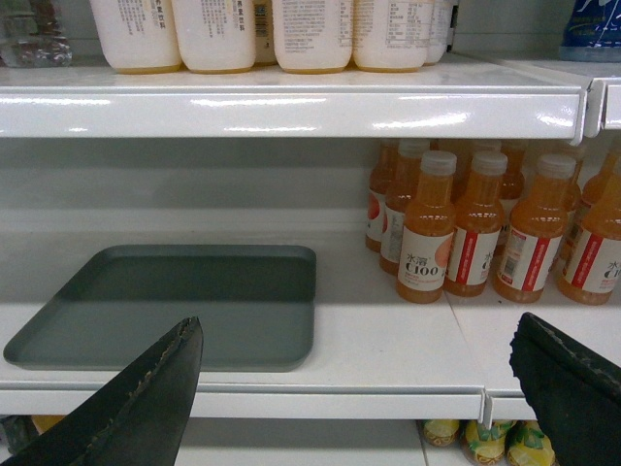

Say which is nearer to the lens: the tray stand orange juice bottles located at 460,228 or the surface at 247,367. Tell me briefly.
Looks like the surface at 247,367.
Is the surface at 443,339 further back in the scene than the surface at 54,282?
Nope.
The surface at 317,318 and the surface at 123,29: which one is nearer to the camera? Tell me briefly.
The surface at 123,29, I think.
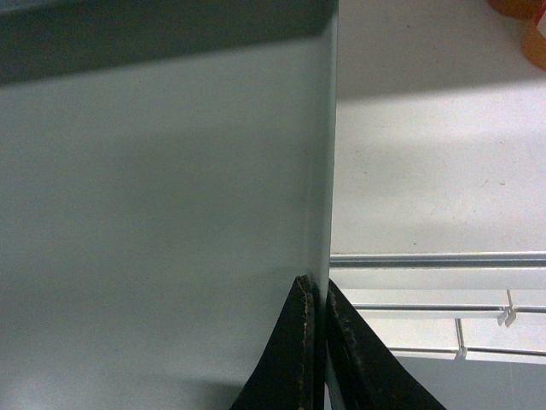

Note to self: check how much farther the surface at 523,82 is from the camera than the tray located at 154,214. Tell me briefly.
Something like 12.8 centimeters.
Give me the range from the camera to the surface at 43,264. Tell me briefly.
About 12.9 centimeters from the camera.
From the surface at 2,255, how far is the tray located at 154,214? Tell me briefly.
6.9 centimeters or so.
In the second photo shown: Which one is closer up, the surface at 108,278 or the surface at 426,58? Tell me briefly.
That's the surface at 108,278.
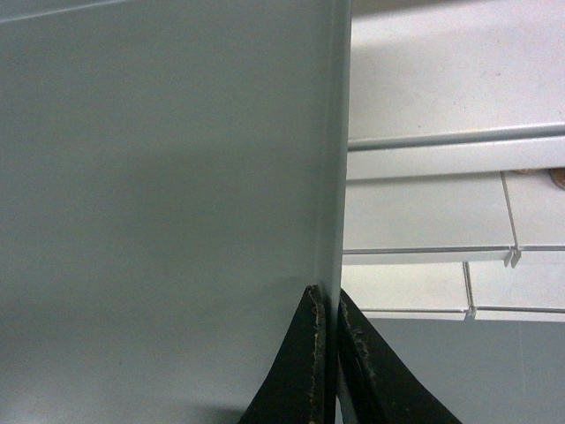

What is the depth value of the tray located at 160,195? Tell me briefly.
The tray located at 160,195 sits about 13.0 centimeters away.
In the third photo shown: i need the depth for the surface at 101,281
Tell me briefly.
Roughly 12.5 centimeters.
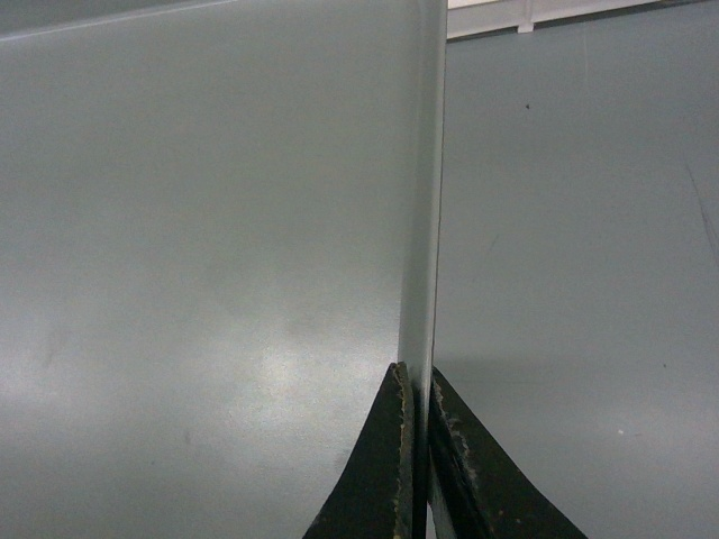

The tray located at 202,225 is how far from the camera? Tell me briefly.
13.6 centimeters from the camera.
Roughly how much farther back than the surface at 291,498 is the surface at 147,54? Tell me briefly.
Just about 7.9 centimeters.
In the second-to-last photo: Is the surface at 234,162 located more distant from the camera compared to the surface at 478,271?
Nope.
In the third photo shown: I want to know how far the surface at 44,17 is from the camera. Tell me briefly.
Its depth is about 18.7 centimeters.
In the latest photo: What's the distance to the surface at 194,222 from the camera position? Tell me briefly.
Somewhere near 13.8 centimeters.
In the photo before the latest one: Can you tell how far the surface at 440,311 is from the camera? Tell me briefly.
It's about 72.5 centimeters away.
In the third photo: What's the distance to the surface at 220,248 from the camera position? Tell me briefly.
It's about 11.9 centimeters away.
